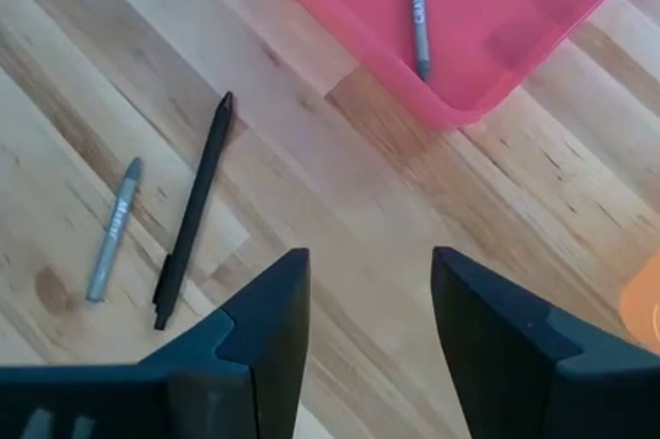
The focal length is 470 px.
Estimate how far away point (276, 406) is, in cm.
6.8
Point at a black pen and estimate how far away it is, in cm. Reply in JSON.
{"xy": [176, 260], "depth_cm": 27.5}
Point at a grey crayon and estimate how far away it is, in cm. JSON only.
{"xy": [131, 177], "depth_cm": 28.4}
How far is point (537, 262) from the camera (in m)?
0.272
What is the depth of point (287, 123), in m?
0.289
